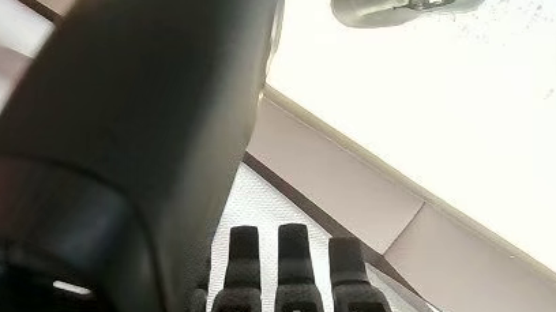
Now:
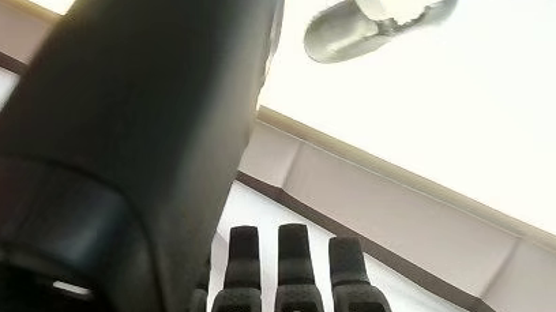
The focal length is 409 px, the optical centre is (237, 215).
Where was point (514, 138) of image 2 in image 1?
[452, 127]
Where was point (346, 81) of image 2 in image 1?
[309, 50]
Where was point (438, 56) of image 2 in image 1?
[394, 37]
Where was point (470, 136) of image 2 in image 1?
[413, 120]
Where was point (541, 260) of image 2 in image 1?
[445, 228]
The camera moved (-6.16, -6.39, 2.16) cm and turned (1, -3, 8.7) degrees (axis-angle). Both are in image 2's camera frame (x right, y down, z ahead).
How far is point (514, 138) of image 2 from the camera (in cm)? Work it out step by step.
Same point in image 1: (452, 127)
Lens distortion: small
With the camera's turn undone = (452, 127) rotated by (-1, 3, -8.7) degrees = (463, 98)
Parallax in x = 463 - 514 = -51 px
Pixels from centre = 463 - 237 = 226 px
Depth = (focal length * move right - pixels from centre * move ahead) / parallax = (409 * (-6.16) - 226 * 2.16) / (-51) = (-2519.44 - 488.16) / (-51) = -3007.6 / (-51) = 59.0 cm
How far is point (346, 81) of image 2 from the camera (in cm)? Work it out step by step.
Same point in image 1: (309, 50)
Lens distortion: small
With the camera's turn undone = (309, 50) rotated by (-1, 3, -8.7) degrees = (305, 46)
Parallax in x = 305 - 346 = -41 px
Pixels from centre = 305 - 237 = 68 px
Depth = (focal length * move right - pixels from centre * move ahead) / parallax = (409 * (-6.16) - 68 * 2.16) / (-41) = (-2519.44 - 146.88) / (-41) = -2666.32 / (-41) = 65.0 cm
